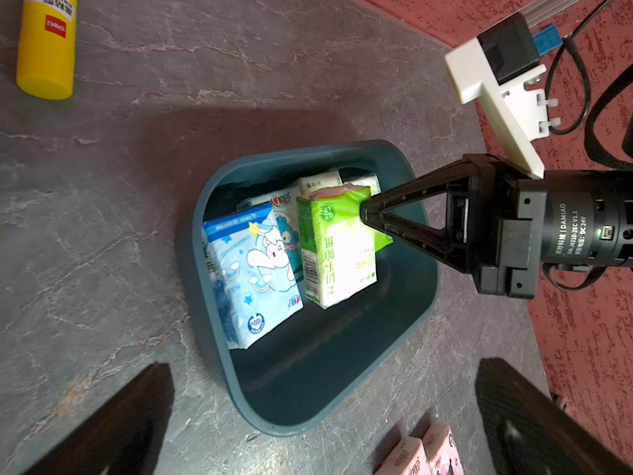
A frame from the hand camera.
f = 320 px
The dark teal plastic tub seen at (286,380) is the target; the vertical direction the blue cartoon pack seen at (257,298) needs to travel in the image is down.
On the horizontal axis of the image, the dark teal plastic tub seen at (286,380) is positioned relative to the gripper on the left.
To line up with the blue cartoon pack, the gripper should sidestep left.
